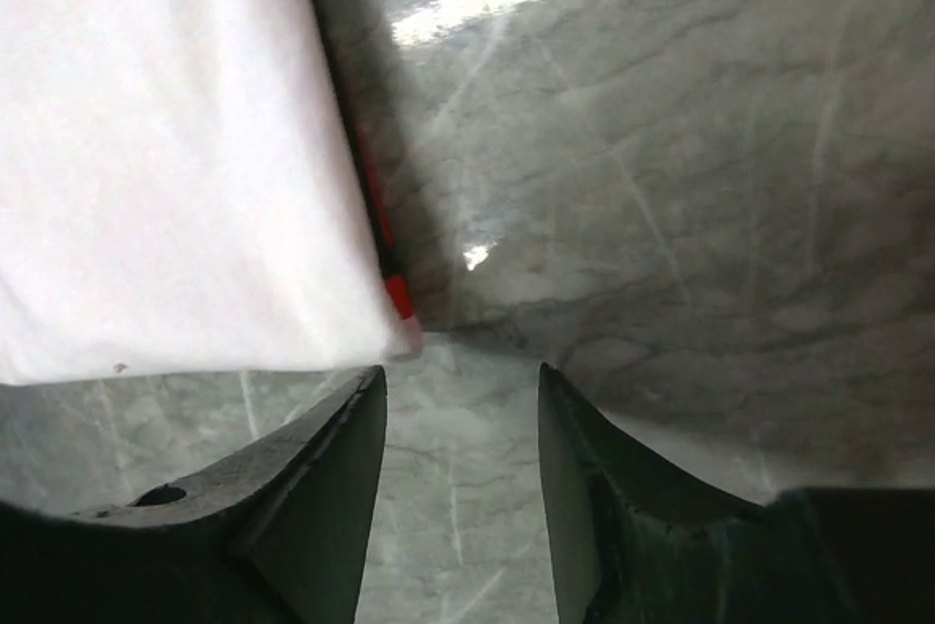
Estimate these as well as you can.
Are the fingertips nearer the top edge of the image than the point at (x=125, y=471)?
Yes.

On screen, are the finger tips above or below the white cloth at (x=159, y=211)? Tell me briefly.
In the photo, the finger tips are below the white cloth at (x=159, y=211).

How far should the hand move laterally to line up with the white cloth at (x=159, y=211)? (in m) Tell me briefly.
For the white cloth: 0.078m left.

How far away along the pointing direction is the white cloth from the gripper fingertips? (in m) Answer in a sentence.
The white cloth is 0.040m ahead.

